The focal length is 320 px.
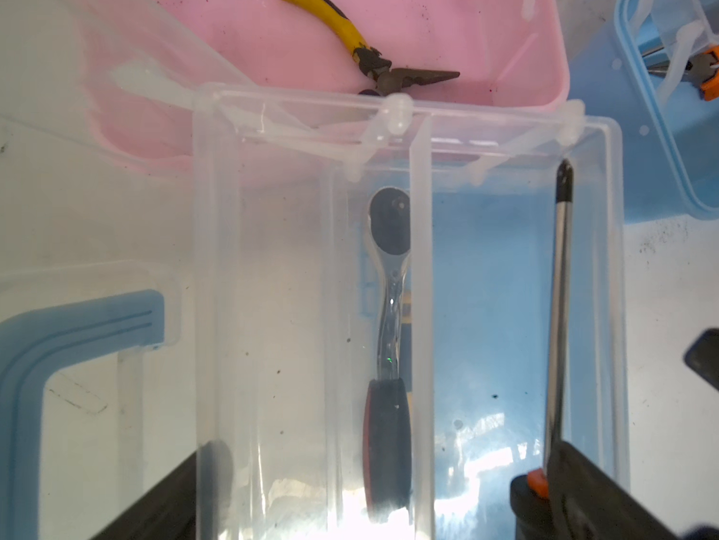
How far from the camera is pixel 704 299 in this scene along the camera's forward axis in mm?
263

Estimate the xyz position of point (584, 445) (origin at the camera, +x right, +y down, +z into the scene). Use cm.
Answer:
(15.5, 11.3, 20.6)

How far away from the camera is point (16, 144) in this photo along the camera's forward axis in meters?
0.238

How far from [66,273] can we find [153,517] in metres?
0.230

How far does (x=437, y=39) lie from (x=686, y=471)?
408 mm

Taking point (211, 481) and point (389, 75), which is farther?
point (389, 75)

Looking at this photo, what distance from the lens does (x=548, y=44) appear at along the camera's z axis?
0.190m

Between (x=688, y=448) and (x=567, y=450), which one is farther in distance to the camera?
(x=688, y=448)

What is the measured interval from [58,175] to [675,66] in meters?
0.405

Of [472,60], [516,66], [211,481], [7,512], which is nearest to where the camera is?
[7,512]

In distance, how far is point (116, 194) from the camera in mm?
240

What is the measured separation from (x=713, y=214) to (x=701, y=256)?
10.9cm

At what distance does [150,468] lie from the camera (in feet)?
0.765

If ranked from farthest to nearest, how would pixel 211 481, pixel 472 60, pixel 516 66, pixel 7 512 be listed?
1. pixel 472 60
2. pixel 516 66
3. pixel 211 481
4. pixel 7 512

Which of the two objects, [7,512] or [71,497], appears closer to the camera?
[7,512]

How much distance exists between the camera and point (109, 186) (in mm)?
240

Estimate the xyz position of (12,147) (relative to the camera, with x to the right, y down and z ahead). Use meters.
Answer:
(-0.229, -0.076, 0.237)

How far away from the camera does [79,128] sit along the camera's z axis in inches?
9.45

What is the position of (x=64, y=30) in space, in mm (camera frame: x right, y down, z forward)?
(-200, -153, 242)

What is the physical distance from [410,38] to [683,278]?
12.05 inches

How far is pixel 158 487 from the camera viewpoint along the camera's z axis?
0.255 feet

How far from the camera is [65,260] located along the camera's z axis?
0.236 metres

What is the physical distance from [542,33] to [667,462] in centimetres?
34.1
